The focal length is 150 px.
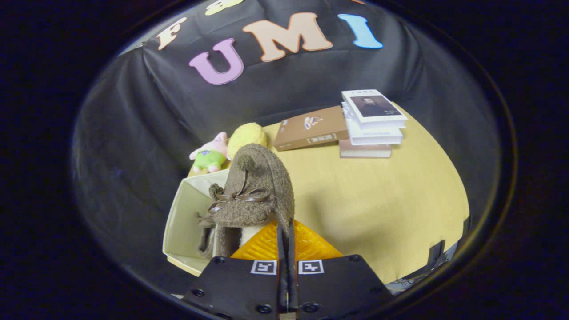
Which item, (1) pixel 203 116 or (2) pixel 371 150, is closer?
(2) pixel 371 150

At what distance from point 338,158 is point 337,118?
165 millimetres

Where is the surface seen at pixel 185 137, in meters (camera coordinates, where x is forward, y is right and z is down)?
(0.792, -0.692, -0.222)

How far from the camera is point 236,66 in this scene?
561mm

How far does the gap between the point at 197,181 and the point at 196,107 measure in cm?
70.1

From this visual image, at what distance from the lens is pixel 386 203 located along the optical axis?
0.308 metres

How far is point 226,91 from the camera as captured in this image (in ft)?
2.251

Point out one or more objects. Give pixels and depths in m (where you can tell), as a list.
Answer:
- yellow table (378,195): 0.331 m
- brown book (311,129): 0.490 m
- small pink-and-green plush toy (210,153): 0.545 m
- cream storage box (184,213): 0.319 m
- yellow plush (246,135): 0.516 m
- brown fuzzy shoe (260,186)

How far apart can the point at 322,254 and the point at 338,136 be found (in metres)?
0.421

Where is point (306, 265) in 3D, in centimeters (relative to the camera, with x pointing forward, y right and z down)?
(6.4, 1.1, 6.5)

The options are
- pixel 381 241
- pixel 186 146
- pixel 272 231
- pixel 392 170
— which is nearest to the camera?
pixel 272 231

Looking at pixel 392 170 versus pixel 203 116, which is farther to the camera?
pixel 203 116

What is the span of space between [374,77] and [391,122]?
44.1 centimetres

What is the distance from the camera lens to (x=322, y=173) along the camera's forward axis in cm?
43.1

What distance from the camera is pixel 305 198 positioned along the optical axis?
39.8 centimetres

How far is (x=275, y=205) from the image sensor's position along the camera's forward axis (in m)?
0.134

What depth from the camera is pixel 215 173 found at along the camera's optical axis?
326 millimetres

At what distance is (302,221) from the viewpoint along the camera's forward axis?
1.175 ft
